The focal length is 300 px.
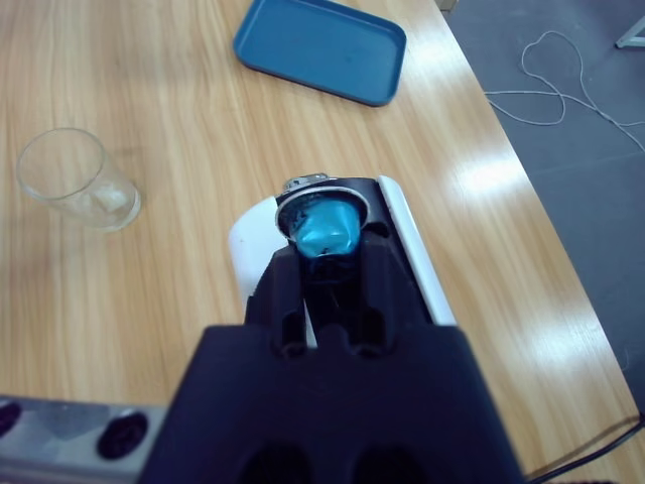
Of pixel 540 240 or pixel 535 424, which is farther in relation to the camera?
pixel 540 240

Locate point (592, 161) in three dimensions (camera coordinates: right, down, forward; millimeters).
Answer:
(1340, -484, 1512)

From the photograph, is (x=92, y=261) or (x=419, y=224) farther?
(x=419, y=224)

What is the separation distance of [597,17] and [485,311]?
2.833m

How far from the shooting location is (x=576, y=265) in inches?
51.58

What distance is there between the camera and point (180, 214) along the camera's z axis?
342 millimetres

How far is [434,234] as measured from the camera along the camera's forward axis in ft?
1.264

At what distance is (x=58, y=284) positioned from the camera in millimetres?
301

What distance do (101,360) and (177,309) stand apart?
0.082 metres

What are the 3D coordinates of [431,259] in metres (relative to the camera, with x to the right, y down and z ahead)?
(0.126, 0.005, 0.374)

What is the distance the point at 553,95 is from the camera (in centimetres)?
160.6

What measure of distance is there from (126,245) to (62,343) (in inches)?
4.36

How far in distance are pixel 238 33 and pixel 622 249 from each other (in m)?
1.813

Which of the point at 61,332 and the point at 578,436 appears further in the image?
the point at 578,436

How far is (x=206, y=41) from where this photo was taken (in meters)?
0.418

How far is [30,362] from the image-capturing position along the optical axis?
278mm

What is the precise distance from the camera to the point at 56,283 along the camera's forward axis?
30.1 centimetres
